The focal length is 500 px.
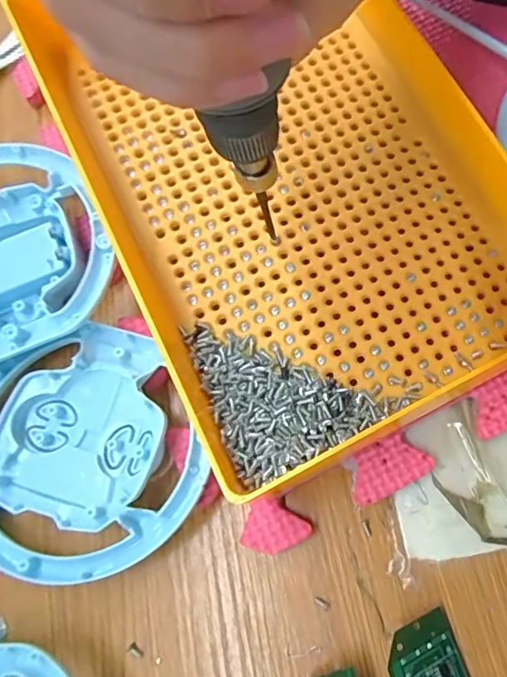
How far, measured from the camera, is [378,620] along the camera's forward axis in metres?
0.18

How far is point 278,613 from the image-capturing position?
188 millimetres

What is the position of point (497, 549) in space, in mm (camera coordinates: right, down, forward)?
(95, 83, 172)

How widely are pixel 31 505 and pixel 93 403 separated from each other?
44mm

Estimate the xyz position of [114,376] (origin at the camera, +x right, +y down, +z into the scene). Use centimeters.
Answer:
(-5.4, 1.8, 22.9)

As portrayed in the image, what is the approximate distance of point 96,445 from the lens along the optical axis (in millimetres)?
222

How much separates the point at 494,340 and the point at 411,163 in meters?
0.09

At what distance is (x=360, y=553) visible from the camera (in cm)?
18.7

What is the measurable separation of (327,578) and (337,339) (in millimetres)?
96

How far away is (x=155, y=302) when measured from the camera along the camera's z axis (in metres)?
0.23

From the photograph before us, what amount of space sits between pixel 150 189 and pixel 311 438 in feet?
0.44

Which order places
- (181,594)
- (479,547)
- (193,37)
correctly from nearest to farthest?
(193,37), (479,547), (181,594)

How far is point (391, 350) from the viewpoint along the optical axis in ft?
0.64

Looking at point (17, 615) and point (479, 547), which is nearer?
point (479, 547)

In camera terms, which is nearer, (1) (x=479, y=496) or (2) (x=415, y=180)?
(1) (x=479, y=496)

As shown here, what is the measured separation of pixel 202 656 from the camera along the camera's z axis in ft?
0.62

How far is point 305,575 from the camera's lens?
19.2 centimetres

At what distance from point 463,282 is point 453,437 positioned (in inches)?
2.55

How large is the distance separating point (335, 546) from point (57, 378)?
133 millimetres

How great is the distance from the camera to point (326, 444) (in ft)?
0.57

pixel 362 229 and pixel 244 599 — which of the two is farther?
pixel 362 229

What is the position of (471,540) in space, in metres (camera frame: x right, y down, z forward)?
(0.086, 0.081, 0.176)

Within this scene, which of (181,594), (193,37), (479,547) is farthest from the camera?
(181,594)
